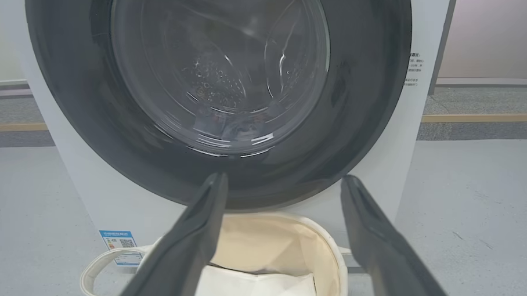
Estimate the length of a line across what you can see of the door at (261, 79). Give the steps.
Physical size ≈ 46.5 cm
Endpoints: (44, 79), (404, 79)
Apparent size = 404 - 44 = 360 px
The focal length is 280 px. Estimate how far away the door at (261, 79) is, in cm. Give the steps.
Depth = focal length · physical size / apparent size = 280 · 46.5 / 360 = 36.2 cm
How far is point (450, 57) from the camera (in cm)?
137.8
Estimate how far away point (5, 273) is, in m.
0.661
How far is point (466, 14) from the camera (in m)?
1.284
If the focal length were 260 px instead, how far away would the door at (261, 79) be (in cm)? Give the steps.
Depth = focal length · physical size / apparent size = 260 · 46.5 / 360 = 33.6 cm
